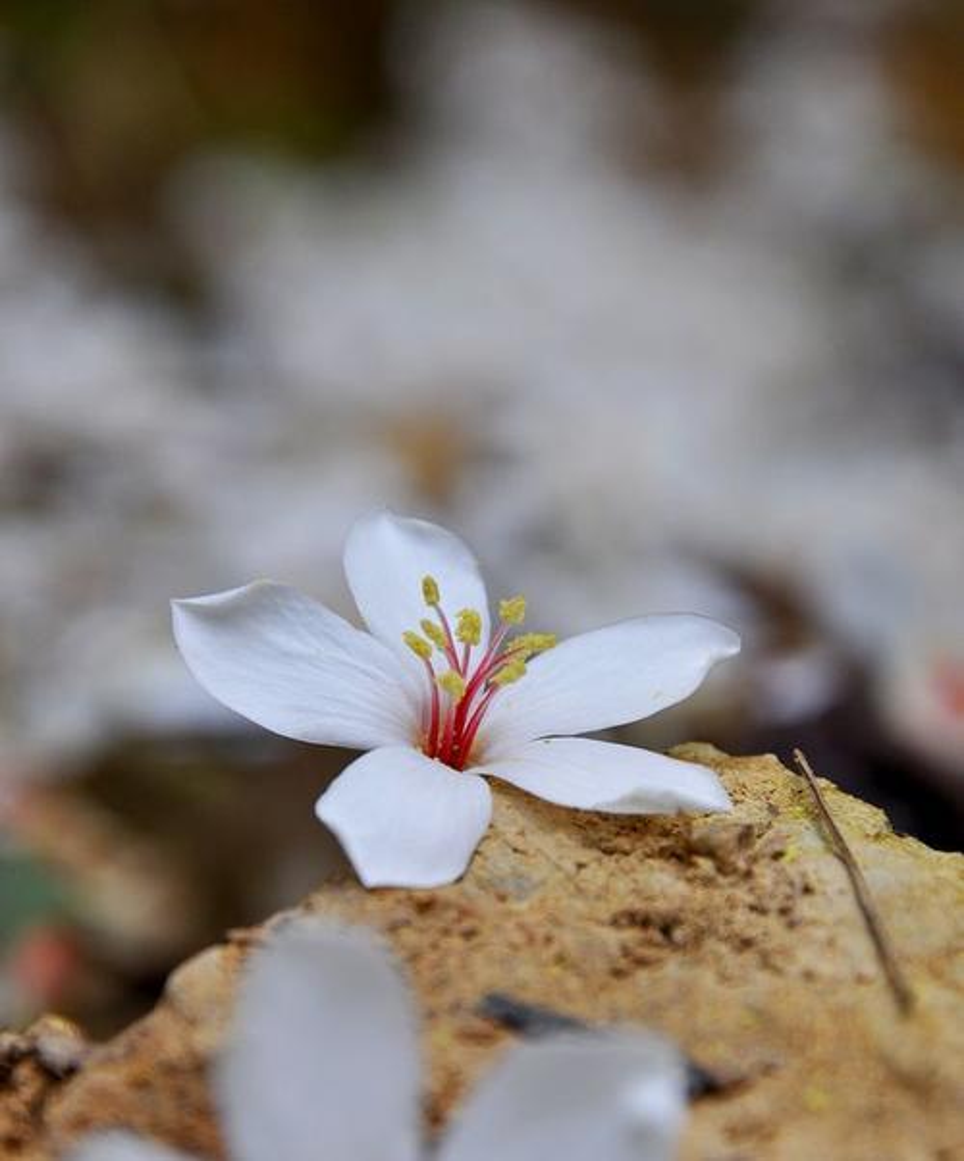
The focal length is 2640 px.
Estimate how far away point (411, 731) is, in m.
0.190
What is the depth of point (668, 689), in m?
0.188
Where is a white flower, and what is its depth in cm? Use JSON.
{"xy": [448, 697], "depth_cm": 19.4}
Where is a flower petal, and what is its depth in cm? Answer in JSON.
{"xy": [608, 677], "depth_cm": 19.1}
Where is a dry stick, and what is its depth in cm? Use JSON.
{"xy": [860, 893], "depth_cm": 17.8}
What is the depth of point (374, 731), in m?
0.186
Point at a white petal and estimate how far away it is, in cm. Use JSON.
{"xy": [610, 778], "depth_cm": 18.0}
